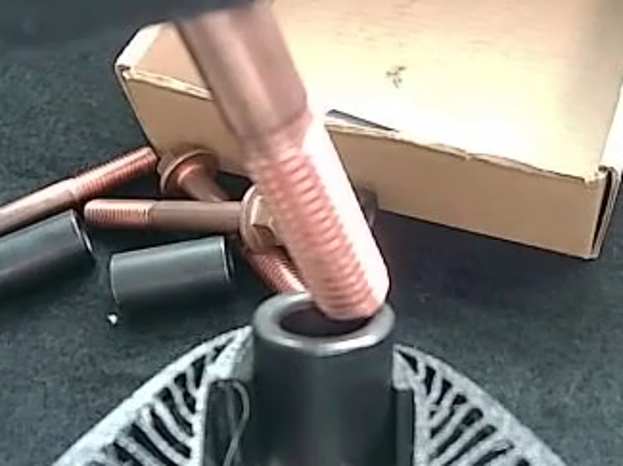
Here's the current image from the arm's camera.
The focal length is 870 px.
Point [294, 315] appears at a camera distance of 12.2 centimetres.
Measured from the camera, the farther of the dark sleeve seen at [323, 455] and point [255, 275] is point [255, 275].
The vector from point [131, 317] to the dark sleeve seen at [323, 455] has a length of 17.7 centimetres.
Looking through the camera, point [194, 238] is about 29.5 centimetres away.
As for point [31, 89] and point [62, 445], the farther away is point [31, 89].
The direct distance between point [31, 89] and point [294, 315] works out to 28.6 centimetres.
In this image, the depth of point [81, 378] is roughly 27.3 centimetres.
